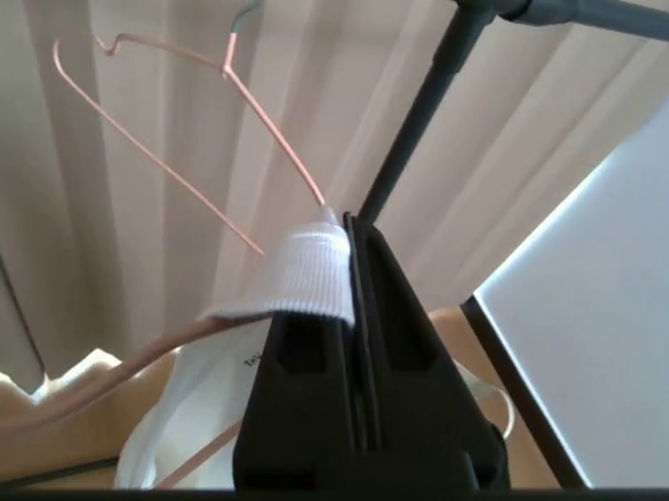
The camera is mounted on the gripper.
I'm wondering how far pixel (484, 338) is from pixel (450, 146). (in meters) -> 0.964
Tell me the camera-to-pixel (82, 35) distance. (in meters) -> 0.563
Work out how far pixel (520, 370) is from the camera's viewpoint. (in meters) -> 1.625
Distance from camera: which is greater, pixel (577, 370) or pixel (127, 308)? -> pixel (577, 370)
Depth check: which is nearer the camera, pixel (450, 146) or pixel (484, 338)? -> pixel (450, 146)
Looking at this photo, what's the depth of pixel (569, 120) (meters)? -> 1.091
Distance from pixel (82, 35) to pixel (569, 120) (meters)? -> 1.029
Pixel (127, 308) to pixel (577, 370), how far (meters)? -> 1.379
